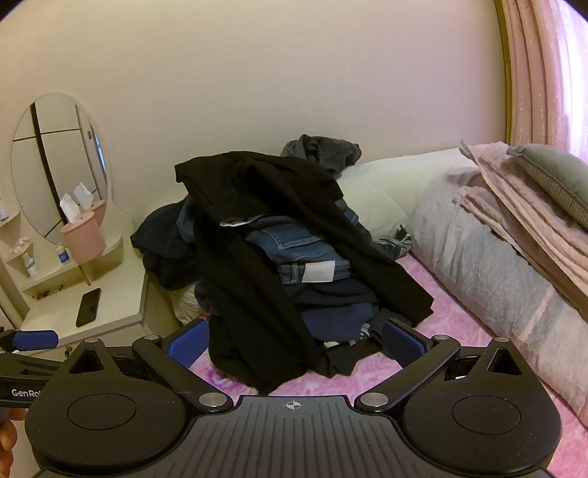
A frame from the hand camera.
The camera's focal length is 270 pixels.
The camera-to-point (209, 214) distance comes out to 16.3 in.
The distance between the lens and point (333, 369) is 16.9 in.
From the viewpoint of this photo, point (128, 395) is 2.0 in away.
